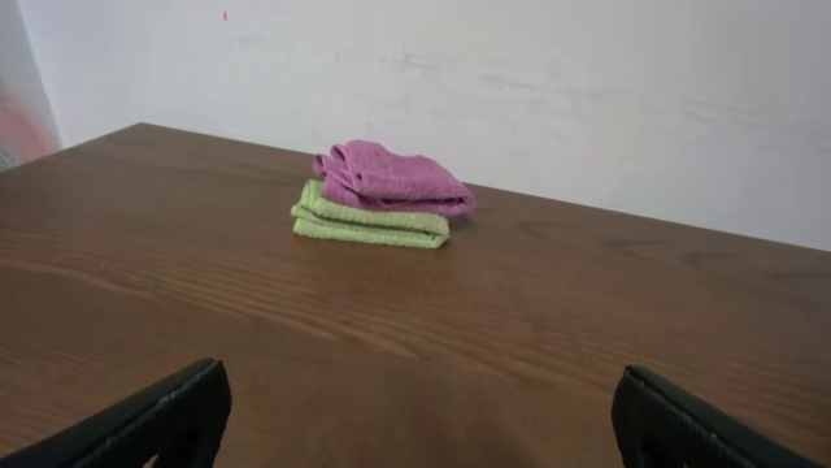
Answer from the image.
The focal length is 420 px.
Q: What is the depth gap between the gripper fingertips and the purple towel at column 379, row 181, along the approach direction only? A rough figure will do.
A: 33 cm
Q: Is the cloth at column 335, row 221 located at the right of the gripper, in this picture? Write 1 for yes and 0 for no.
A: 0
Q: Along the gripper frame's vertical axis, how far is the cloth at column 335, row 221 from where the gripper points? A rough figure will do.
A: down: 11 cm
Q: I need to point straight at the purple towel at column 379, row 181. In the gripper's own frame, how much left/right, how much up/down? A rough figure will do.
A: left: 4 cm / down: 7 cm
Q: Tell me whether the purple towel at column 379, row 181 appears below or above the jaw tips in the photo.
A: above
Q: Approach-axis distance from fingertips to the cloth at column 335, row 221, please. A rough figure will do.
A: 33 cm
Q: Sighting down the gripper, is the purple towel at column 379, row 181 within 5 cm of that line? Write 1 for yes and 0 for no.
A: 0
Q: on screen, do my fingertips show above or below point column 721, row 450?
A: above
